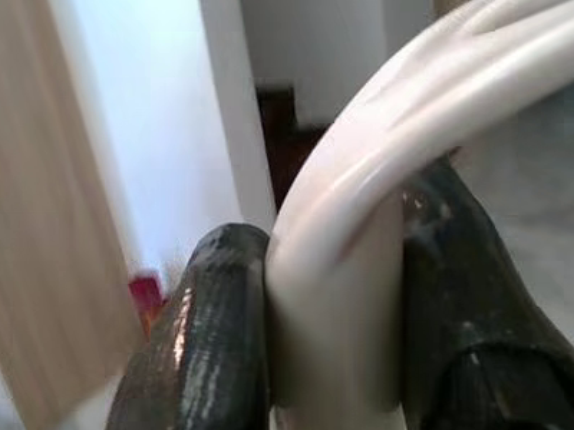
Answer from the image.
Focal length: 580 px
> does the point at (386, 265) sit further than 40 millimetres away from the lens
Yep.
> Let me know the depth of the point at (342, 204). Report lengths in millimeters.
64
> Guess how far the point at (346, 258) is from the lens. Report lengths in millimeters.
67
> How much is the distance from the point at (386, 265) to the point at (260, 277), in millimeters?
15
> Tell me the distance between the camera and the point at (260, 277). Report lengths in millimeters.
73
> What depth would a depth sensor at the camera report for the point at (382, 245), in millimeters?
68
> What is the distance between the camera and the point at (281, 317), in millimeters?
74
